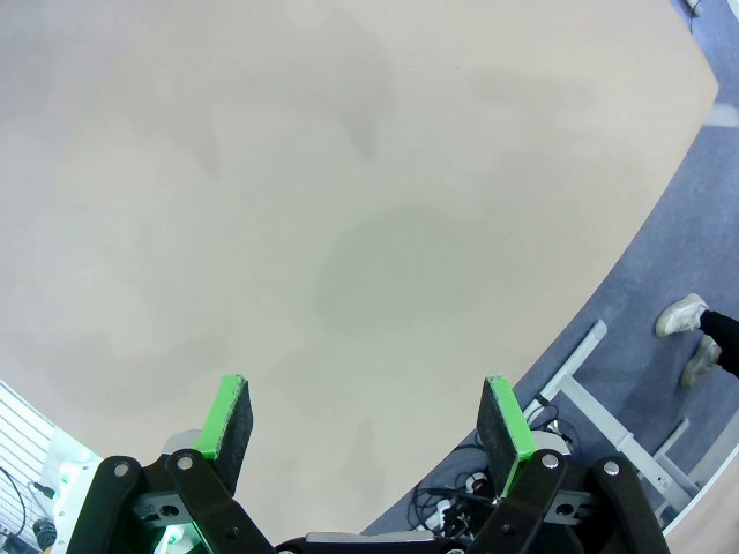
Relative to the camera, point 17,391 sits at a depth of 25.4 centimeters.
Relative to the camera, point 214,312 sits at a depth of 26.2 centimeters.
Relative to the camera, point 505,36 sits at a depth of 23.4 centimeters.
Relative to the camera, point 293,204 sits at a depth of 25.0 centimeters.
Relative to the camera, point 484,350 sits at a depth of 30.1 centimeters.
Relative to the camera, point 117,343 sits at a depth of 25.7 centimeters.
